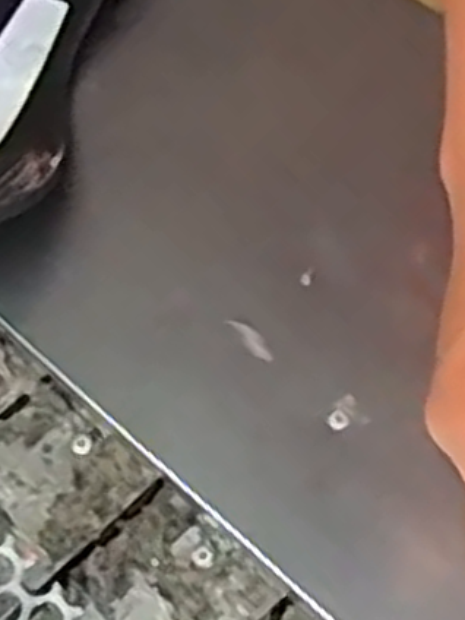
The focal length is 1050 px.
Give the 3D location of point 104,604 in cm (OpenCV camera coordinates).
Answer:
(-4.6, 10.7, 38.0)

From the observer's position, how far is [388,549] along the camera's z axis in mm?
364

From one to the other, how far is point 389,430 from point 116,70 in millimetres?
210

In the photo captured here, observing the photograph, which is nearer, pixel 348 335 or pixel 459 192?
pixel 459 192

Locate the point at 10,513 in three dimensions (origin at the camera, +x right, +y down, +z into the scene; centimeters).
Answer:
(-8.4, 7.7, 39.9)

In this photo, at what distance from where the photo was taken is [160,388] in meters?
0.395

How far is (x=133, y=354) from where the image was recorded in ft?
1.323

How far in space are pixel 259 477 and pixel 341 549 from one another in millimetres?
39

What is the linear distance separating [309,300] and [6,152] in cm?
14.1

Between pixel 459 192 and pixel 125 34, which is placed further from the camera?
pixel 125 34

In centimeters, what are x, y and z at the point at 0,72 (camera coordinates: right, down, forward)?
(-10.2, -10.4, 47.2)

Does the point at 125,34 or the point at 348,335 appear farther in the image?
the point at 125,34

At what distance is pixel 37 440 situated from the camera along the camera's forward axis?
41.4cm

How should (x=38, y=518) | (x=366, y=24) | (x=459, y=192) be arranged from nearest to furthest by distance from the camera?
1. (x=459, y=192)
2. (x=38, y=518)
3. (x=366, y=24)

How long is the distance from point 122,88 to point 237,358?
0.145 meters

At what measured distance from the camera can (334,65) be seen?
0.466 metres

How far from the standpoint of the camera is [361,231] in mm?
425

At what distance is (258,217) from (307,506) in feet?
0.419

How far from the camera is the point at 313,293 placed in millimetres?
415

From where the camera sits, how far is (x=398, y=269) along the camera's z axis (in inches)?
16.27

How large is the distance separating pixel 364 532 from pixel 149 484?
88 mm

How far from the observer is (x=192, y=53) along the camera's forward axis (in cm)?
48.1

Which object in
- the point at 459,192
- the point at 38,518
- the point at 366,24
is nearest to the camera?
the point at 459,192
